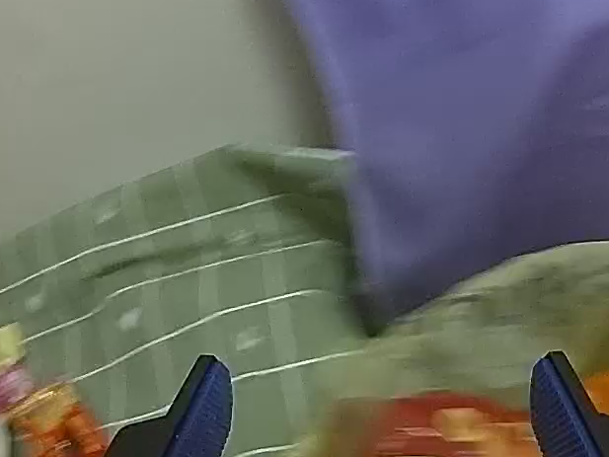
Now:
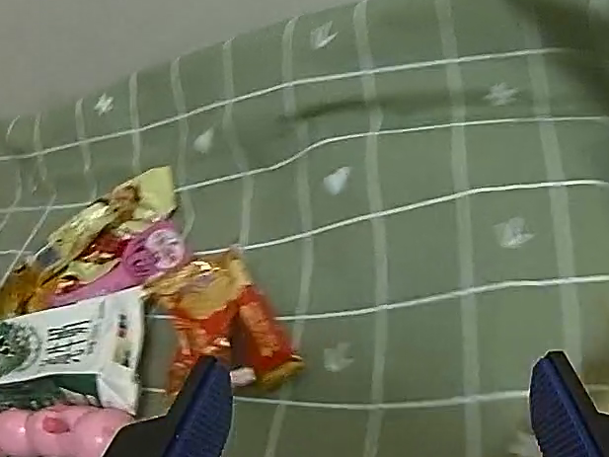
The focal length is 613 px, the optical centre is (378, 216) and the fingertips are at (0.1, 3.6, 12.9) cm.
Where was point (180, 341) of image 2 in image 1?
[31, 449]
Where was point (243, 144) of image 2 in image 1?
[67, 299]
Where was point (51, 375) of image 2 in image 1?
out of view
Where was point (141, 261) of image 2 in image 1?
[0, 397]
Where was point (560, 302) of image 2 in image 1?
[280, 384]
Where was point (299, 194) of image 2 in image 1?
[107, 333]
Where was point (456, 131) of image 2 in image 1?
[209, 271]
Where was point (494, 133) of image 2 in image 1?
[236, 268]
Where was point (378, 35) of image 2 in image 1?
[147, 205]
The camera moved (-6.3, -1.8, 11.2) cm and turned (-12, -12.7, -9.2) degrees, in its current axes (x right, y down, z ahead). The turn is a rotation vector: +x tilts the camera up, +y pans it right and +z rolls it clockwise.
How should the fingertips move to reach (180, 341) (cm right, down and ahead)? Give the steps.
Same point in image 1: (31, 449)
Lens distortion: too large to triangulate
Depth by eye ~ 29.6 cm
Right of the camera ~ -10.1 cm
Down from the camera ~ 6.4 cm
Offset = (right, down, depth) - fingertips = (-10.1, 6.4, 29.6) - (0.1, 3.6, 12.9) = (-10.2, 2.8, 16.7) cm
Is that point where the fingertips would close? no
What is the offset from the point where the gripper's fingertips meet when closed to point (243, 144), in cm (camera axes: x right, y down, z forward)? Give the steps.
Same point in image 1: (67, 299)
Lens distortion: too large to triangulate
Depth by eye ~ 36.4 cm
Right of the camera ~ -8.2 cm
Down from the camera ~ -4.4 cm
Offset = (right, down, depth) - fingertips = (-8.2, -4.4, 36.4) - (0.1, 3.6, 12.9) = (-8.3, -8.0, 23.5) cm
Is that point where the fingertips would close? no
